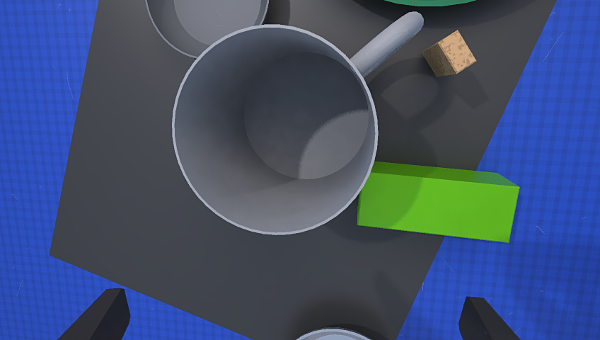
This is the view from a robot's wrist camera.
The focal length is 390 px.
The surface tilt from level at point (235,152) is 89 deg.
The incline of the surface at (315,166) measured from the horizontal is 0 deg.
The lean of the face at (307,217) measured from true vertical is 0 deg.
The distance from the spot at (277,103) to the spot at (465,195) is 138 mm.
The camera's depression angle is 75 deg.
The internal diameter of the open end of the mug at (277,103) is 91 mm.
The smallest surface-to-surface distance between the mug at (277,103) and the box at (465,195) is 5 mm.
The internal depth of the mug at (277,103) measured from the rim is 107 mm.
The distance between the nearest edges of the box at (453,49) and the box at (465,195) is 61 mm.
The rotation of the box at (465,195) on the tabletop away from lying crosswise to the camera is 4 deg.
